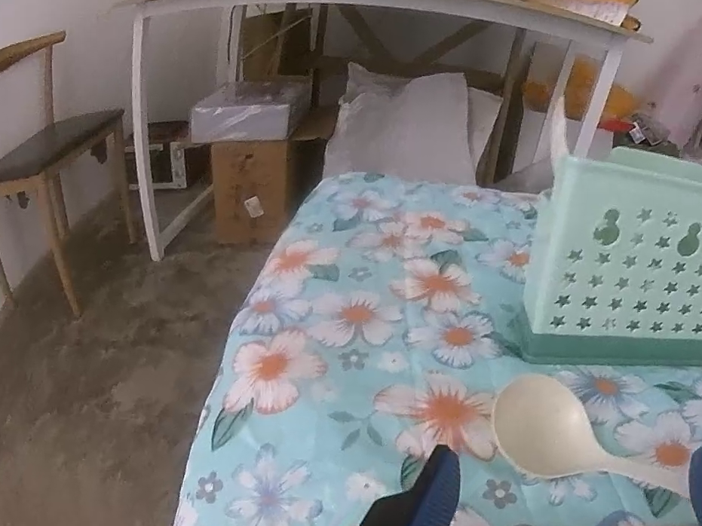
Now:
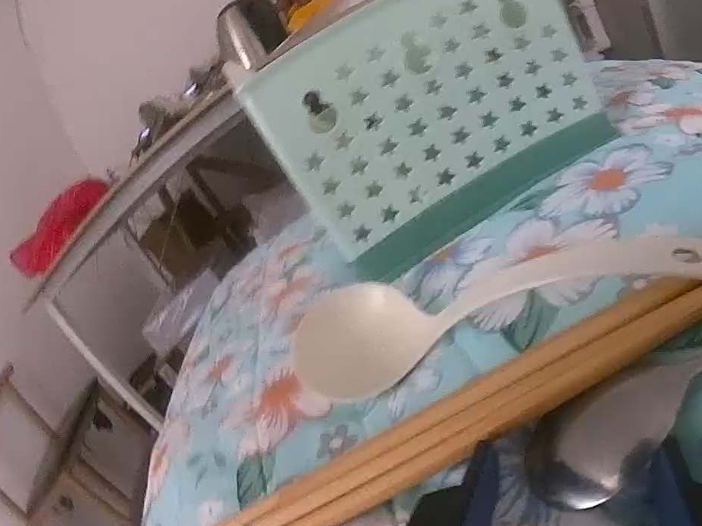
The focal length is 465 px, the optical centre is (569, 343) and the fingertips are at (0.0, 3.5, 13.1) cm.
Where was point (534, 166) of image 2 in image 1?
[679, 351]
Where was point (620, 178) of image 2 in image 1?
out of view
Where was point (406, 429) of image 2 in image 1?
out of view
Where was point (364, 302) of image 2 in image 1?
[567, 410]
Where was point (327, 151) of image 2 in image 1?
[588, 256]
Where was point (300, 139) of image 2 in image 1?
[581, 234]
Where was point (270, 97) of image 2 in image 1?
[587, 188]
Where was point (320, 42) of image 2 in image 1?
[644, 180]
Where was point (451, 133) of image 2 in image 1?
[660, 302]
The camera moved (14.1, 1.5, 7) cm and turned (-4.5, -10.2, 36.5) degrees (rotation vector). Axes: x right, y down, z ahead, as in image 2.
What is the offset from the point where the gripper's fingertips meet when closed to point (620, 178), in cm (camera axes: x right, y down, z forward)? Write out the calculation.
In image 1: out of view, so can't triangulate
Depth by eye ≈ 21.3 cm
Right of the camera ≈ 2.4 cm
Down from the camera ≈ -8.0 cm
From the fingertips = (right, down, depth) - fingertips = (2.4, -8.0, 21.3) - (0.0, 3.5, 13.1) = (2.4, -11.5, 8.2) cm
Between the fingers? no
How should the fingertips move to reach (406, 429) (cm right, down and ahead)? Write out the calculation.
In image 1: out of view, so can't triangulate
Depth by eye ≈ 12.9 cm
Right of the camera ≈ -4.8 cm
Down from the camera ≈ 2.5 cm
From the fingertips = (right, down, depth) - fingertips = (-4.8, 2.5, 12.9) - (0.0, 3.5, 13.1) = (-4.8, -1.0, -0.2) cm
Between the fingers? maybe
